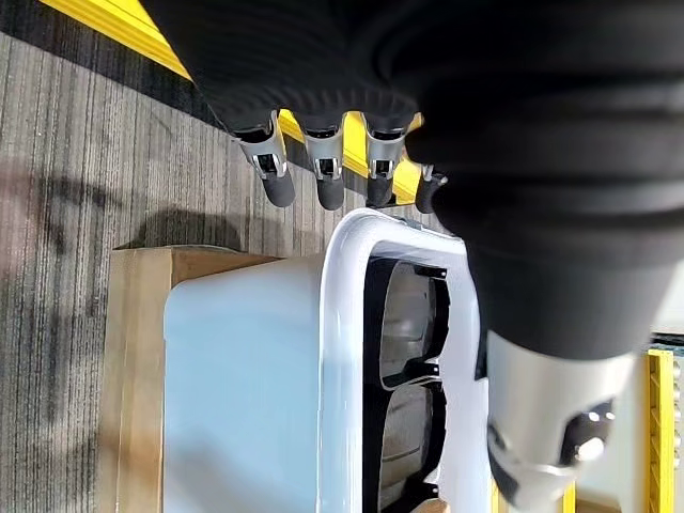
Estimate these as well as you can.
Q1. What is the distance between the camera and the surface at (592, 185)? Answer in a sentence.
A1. It's 1.9 inches away.

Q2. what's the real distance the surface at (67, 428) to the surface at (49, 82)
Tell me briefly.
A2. About 17.5 inches.

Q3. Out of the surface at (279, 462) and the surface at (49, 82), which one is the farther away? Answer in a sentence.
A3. The surface at (49, 82) is the farther one.

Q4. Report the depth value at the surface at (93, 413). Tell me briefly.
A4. Looks like 18.1 inches.

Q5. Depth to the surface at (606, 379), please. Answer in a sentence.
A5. That's 2.5 inches.

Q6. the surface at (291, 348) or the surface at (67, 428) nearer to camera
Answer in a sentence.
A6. I'd say the surface at (291, 348).

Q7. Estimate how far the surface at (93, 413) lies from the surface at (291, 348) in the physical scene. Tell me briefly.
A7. Best guess: 15.8 inches.

